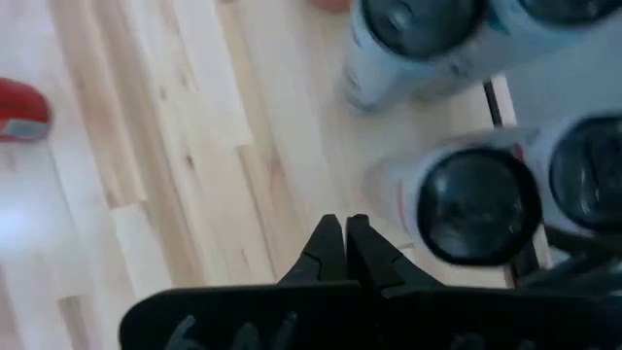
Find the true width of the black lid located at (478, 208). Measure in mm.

Roughly 50mm.

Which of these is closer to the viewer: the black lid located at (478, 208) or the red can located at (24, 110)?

The black lid is nearer.

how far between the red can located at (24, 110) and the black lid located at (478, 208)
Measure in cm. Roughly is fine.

Around 40cm.

